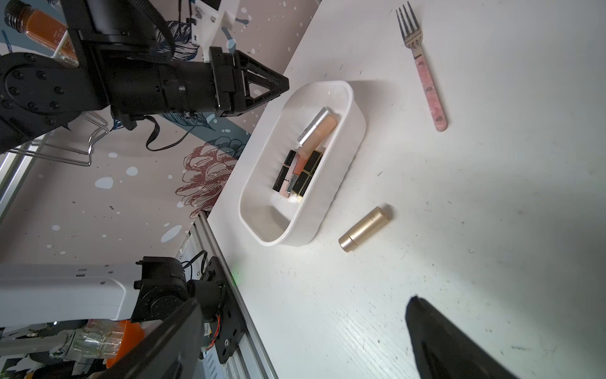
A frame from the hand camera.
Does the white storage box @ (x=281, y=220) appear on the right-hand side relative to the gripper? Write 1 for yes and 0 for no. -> 0
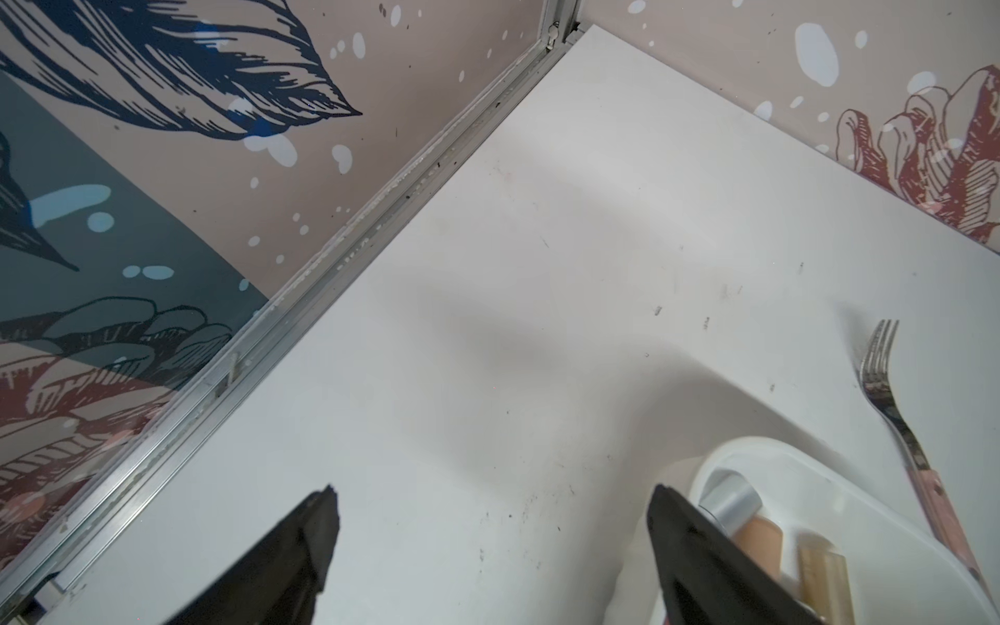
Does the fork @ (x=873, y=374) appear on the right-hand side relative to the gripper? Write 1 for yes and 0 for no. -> 1
